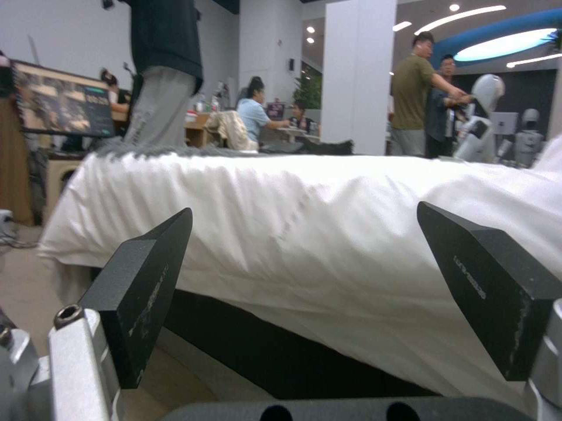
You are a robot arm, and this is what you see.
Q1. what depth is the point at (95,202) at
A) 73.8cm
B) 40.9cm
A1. A)

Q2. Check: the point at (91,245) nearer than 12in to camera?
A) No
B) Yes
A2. A)

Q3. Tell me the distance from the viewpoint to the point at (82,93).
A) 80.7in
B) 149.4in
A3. A)

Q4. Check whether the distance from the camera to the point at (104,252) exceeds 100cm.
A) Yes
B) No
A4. B)

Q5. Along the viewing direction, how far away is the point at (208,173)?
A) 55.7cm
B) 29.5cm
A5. A)

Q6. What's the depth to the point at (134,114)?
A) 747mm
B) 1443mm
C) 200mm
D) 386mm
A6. B)

